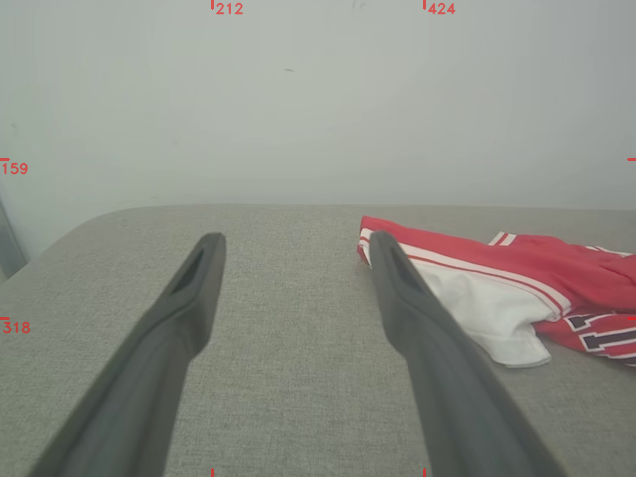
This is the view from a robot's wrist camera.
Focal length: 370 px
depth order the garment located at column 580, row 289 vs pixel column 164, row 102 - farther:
pixel column 164, row 102
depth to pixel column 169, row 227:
0.446m
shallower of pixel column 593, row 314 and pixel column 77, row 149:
pixel column 593, row 314
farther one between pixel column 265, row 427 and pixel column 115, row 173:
pixel column 115, row 173
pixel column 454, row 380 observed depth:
0.064m
